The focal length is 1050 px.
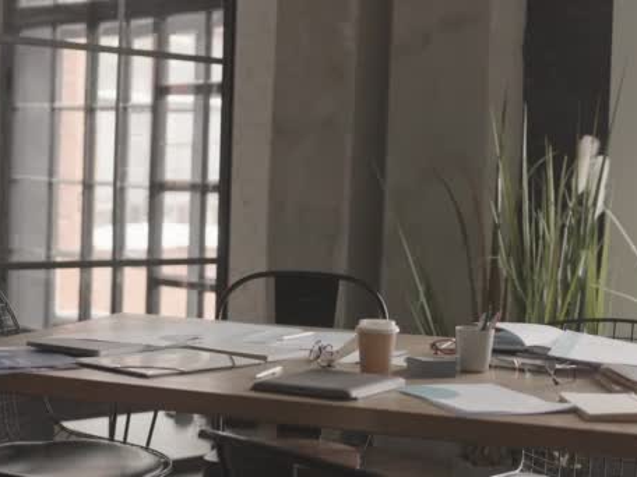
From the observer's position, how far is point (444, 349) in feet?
7.51

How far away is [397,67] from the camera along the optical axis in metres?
4.31

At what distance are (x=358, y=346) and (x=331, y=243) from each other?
2246 mm

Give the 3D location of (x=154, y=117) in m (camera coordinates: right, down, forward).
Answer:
(-0.65, -0.48, 4.16)

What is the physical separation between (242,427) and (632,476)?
151 cm

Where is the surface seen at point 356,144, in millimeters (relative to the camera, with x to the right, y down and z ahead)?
(160, -395, 4408)

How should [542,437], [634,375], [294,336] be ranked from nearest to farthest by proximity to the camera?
[542,437], [634,375], [294,336]

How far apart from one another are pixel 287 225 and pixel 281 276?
46.7 inches

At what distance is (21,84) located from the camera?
375cm

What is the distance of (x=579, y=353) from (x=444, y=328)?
189 centimetres

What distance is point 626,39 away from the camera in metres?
3.91

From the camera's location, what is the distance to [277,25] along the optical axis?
427 centimetres

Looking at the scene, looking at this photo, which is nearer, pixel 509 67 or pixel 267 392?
pixel 267 392

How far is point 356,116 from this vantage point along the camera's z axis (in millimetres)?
4397

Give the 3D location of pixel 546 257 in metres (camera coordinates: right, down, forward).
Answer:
(0.78, 0.06, 3.61)

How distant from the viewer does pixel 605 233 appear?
11.9 ft

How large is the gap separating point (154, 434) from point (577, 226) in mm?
1836

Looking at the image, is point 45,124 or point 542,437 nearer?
point 542,437

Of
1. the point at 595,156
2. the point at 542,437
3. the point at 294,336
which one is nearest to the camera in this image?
the point at 542,437

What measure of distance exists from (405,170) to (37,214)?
1492 mm

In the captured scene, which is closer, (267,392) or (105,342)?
(267,392)

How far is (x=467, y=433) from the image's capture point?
1.62 metres

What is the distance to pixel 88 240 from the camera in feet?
13.2
